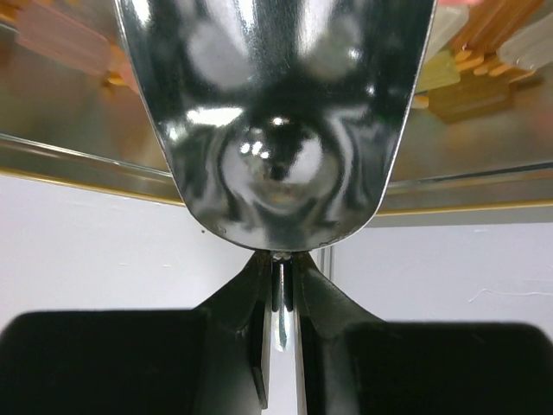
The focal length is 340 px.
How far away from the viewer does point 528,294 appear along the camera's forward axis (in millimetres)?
554

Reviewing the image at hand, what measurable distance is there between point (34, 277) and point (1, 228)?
0.070 meters

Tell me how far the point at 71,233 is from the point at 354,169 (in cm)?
46.4

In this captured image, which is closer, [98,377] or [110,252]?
[98,377]

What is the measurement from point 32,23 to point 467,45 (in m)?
0.139

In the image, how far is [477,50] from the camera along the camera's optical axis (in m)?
0.110

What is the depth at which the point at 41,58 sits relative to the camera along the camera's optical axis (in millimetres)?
108

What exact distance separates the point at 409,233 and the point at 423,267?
0.074 m

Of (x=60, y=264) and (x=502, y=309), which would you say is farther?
(x=502, y=309)

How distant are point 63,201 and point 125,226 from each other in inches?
3.50

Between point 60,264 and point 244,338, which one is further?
point 60,264

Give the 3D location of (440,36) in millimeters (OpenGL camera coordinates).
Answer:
(50, 54, -106)

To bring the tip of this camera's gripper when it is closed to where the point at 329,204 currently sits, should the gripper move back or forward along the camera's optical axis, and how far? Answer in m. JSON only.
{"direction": "back", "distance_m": 0.039}

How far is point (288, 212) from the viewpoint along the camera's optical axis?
0.364 feet

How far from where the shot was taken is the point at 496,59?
112mm

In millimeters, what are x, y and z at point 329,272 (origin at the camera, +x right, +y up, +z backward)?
(118, -156, -816)

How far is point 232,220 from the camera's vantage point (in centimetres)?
11.5

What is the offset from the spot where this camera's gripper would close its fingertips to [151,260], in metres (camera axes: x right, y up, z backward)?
(-0.205, -0.064, -0.382)

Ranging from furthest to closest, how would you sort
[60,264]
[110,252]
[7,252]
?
[110,252] > [60,264] > [7,252]

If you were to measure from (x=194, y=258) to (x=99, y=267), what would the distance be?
0.156 m

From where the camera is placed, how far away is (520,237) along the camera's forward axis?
572 mm

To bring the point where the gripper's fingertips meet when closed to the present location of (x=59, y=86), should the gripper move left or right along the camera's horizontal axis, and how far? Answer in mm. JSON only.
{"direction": "left", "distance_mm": 78}

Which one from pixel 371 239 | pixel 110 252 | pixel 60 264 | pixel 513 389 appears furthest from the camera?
pixel 371 239

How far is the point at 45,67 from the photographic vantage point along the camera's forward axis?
109 mm

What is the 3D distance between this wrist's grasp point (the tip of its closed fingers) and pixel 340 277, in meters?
0.680

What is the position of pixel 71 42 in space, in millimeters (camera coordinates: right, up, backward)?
(-69, 55, -111)

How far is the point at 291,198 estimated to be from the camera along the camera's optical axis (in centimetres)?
10.9
